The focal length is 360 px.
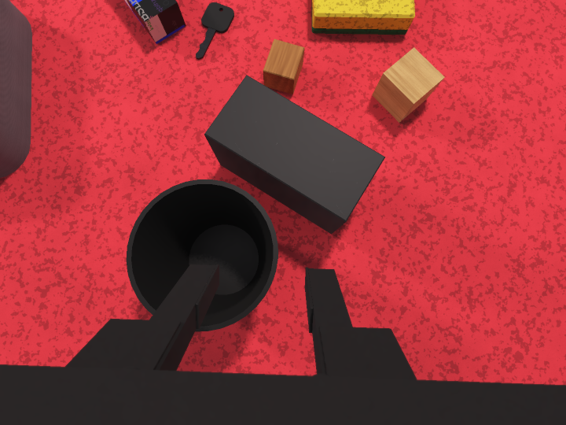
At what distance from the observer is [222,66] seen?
0.33m

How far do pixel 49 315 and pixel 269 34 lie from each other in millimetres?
309

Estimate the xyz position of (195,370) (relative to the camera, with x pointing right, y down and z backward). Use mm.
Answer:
(-69, 124, -282)

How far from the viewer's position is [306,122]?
0.24 metres

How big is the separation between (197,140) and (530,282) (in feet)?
1.01

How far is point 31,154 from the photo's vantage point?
312 mm

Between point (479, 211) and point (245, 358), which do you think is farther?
point (479, 211)

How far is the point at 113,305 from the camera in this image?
29.0 cm

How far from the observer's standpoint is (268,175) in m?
0.24

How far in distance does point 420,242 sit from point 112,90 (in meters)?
0.30

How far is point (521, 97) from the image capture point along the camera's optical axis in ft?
1.07

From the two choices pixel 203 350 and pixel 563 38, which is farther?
pixel 563 38

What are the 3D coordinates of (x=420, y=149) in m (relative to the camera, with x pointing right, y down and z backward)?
(0.122, -0.055, -0.316)

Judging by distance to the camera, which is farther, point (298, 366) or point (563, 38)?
point (563, 38)

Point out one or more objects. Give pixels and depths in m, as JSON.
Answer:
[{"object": "box", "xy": [292, 154], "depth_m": 0.241}, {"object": "cup", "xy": [204, 238], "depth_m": 0.296}, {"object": "block", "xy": [283, 66], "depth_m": 0.301}, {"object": "key", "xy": [215, 24], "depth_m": 0.332}]

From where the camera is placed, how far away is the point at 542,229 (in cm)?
30.4

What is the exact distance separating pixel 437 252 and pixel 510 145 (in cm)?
11.9

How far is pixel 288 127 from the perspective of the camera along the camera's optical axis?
24.4cm
